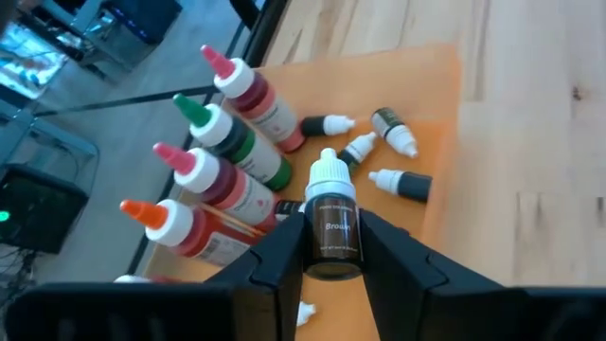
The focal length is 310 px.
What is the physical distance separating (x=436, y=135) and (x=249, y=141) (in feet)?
0.459

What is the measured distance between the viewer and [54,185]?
2.071 metres

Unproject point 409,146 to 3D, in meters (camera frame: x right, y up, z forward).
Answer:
(0.075, 0.020, 0.221)

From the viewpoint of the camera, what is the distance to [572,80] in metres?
0.199

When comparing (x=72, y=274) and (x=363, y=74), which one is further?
(x=72, y=274)

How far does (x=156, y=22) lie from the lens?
108.95 inches

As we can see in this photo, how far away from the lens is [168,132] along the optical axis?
207.5cm

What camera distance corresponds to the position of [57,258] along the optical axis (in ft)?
6.776

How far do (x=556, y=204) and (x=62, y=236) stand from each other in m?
2.674

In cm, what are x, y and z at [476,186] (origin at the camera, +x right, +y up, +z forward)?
(11.2, -0.8, 20.0)

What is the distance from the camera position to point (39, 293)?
0.113ft

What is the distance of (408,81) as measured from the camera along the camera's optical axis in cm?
22.1

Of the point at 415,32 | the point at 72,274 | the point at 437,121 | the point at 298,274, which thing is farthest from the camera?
the point at 72,274

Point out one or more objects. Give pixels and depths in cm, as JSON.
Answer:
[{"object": "small dark food coloring vial", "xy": [330, 223], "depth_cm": 9.4}]

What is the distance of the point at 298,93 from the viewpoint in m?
0.269

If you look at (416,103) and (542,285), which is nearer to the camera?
(542,285)

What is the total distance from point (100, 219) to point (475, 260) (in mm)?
2354

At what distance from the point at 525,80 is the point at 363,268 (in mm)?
207
